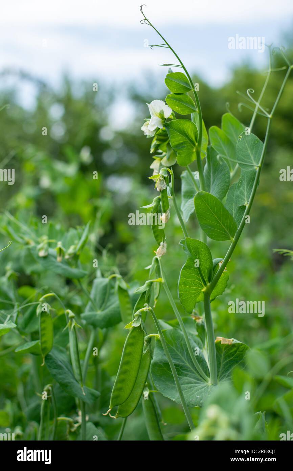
- the unripe pea pod at pixel column 128, row 367 distance from viewpoint: 46 centimetres
- pixel column 186, row 126 depth (from camera): 47 centimetres
- the pea vine stem at pixel column 180, row 323 camera range: 47 centimetres
- the green leaf at pixel column 189, row 369 z-depth: 49 centimetres
- range the unripe pea pod at pixel column 128, row 367 to the white pea flower at pixel column 156, row 116: 19 centimetres
- depth at pixel column 128, row 380: 47 centimetres
- measured distance the green leaf at pixel column 189, row 369 to the pea vine stem at pixel column 180, row 323: 5 centimetres
